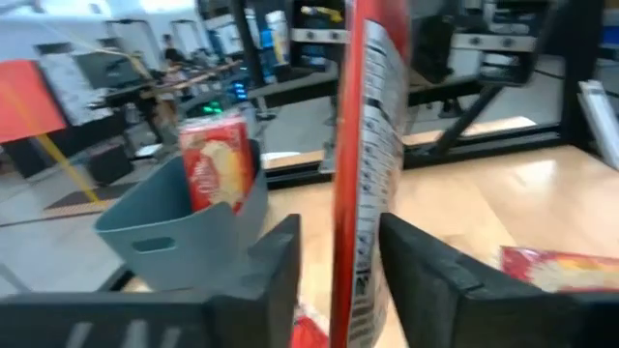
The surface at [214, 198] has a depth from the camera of 521 millimeters.
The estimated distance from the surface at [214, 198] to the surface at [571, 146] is 607 millimeters.
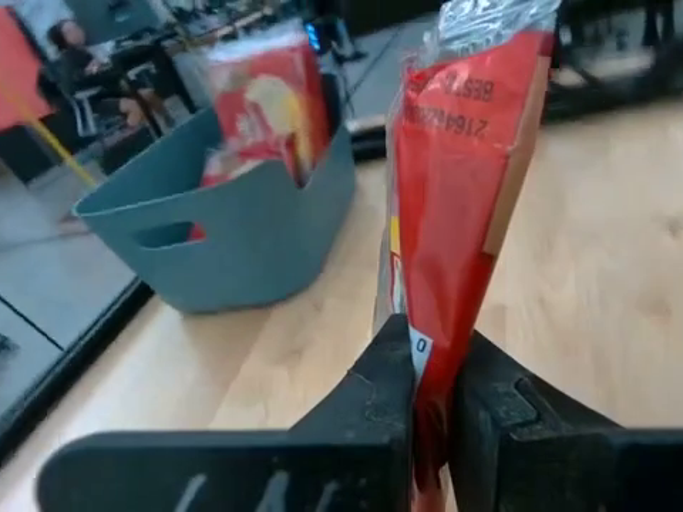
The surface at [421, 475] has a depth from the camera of 81 millimeters.
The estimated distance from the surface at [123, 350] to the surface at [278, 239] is 179 millimeters.
